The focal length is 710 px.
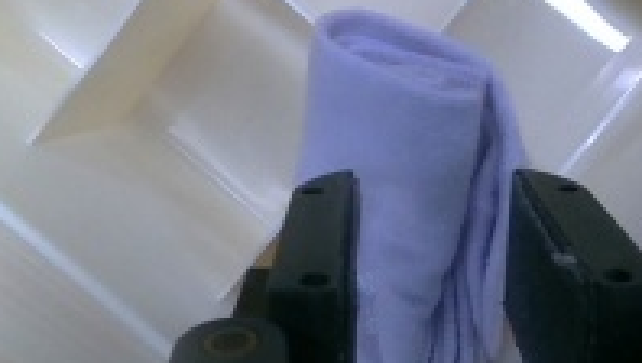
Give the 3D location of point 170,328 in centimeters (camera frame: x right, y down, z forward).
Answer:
(-3.0, 2.9, 14.2)

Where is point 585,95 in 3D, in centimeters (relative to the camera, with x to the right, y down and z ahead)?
(7.3, -2.4, 19.0)

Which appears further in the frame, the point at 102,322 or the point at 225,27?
the point at 102,322

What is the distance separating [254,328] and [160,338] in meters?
0.073

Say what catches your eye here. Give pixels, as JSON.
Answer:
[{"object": "cloth", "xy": [410, 147]}]

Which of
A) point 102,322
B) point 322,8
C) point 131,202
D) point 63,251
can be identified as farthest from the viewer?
point 102,322

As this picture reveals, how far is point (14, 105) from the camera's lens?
0.578 feet

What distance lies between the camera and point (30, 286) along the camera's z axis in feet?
0.748

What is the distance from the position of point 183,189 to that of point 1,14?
0.244 ft

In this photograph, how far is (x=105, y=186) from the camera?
0.565 ft

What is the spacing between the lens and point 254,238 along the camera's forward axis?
0.675ft

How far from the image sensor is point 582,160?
19.1cm

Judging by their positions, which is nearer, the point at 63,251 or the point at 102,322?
the point at 63,251

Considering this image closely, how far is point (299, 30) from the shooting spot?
0.200 m

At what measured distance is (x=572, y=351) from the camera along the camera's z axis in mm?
75

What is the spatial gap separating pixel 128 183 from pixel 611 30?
13.4 centimetres

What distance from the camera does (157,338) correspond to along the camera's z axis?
138 mm

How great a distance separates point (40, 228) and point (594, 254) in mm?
107
